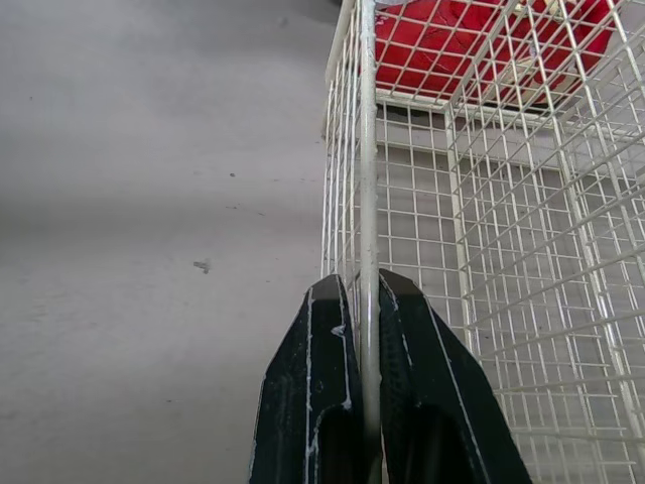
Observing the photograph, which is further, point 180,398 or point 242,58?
point 242,58

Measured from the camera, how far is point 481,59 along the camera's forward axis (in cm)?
18.9

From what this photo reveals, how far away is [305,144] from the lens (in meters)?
0.209

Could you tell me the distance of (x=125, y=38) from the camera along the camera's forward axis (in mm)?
213

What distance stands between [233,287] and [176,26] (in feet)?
0.516

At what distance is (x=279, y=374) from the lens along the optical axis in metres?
0.064

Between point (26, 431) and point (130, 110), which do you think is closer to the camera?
point (26, 431)

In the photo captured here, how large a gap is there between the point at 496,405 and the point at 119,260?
16.0 cm

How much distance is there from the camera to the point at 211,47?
22.1cm

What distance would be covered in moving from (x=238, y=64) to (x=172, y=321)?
0.477 feet

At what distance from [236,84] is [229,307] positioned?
12.3 cm

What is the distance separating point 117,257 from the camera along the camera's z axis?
6.71 inches

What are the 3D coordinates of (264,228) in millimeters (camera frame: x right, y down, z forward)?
(-27, -8, 188)

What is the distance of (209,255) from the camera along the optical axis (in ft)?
0.585

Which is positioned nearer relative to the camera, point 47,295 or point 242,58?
point 47,295

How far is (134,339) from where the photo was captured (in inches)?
6.30

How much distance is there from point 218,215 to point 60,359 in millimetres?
86

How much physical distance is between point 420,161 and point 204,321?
0.459ft

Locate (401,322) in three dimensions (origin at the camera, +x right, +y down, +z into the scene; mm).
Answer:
(14, 14, 70)

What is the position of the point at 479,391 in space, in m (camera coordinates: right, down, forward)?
(0.025, 0.023, 0.061)

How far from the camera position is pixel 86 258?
6.60 inches
